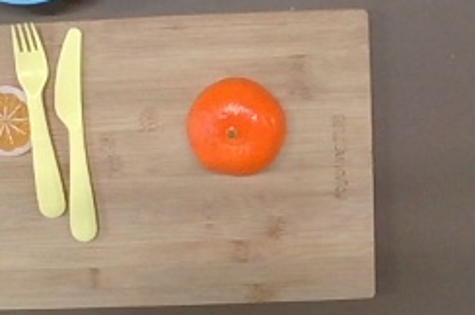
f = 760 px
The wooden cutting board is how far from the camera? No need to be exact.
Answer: About 616 mm
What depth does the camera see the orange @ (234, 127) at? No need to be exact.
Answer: About 552 mm
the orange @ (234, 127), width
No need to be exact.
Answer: About 73 mm
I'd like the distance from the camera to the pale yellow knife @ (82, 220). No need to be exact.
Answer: About 614 mm
